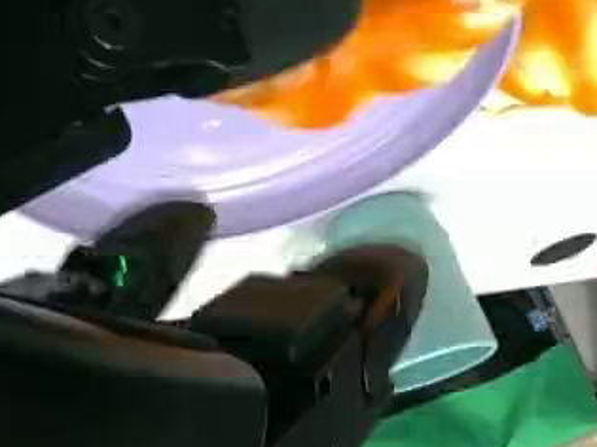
Now determine: the spot at [146, 182] or the spot at [560, 156], which is farther from the camera?
Answer:
Given the spot at [146, 182] and the spot at [560, 156], the farther one from the lens is the spot at [560, 156].
Tell me the distance between the plate near [247, 167] and the spot at [93, 207].
Answer:
The distance from the plate near [247, 167] to the spot at [93, 207] is 6.7 cm.
Quick one: depth of the plate near [247, 167]?
Answer:
The depth of the plate near [247, 167] is 31.7 cm.
So which is further, the spot at [550, 394] or the spot at [93, 207]?
Answer:
Of the spot at [550, 394] and the spot at [93, 207], the more distant from the viewpoint is the spot at [550, 394].
